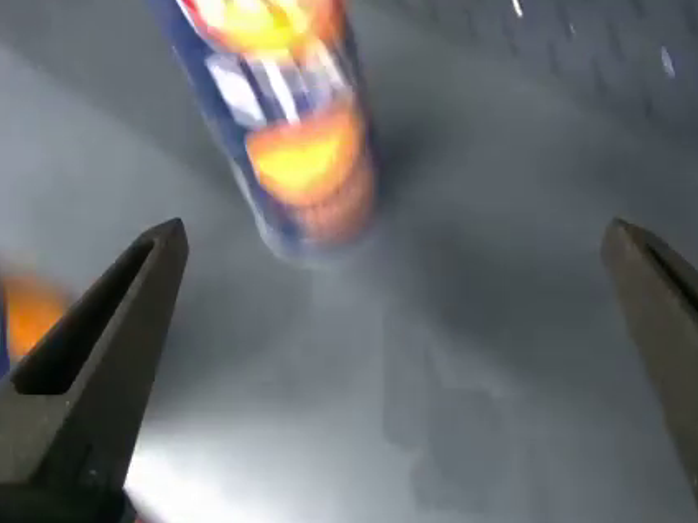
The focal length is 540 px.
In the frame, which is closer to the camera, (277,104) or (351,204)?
(277,104)

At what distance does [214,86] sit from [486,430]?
17.1 cm

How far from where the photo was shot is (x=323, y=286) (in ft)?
0.855

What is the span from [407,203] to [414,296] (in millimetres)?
50

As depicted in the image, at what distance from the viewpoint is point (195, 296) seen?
0.266 meters

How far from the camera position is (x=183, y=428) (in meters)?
0.240

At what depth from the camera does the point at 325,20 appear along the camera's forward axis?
136 millimetres

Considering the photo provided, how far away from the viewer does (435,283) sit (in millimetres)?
255

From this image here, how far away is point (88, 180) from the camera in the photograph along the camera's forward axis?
0.301m

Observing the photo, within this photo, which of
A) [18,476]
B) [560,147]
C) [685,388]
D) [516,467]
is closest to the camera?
[18,476]

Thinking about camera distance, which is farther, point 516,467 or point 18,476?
point 516,467

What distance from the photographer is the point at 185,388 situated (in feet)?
0.811

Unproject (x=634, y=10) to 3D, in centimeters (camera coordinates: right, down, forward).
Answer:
(12.8, -11.3, 24.1)

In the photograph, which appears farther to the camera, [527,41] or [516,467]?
[527,41]

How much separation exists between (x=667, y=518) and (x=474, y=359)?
0.304 feet

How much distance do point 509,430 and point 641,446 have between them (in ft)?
0.171

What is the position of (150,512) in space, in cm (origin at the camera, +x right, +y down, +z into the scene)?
(-8.3, 10.5, 22.8)

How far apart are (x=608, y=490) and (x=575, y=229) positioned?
0.115 meters

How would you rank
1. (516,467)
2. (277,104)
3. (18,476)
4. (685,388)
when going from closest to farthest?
(18,476)
(685,388)
(277,104)
(516,467)

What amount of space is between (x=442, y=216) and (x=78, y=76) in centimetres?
24.2

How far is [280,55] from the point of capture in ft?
0.451

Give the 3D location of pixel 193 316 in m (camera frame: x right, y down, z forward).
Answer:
(-0.075, 0.027, 0.261)

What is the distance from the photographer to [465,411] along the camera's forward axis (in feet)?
0.759
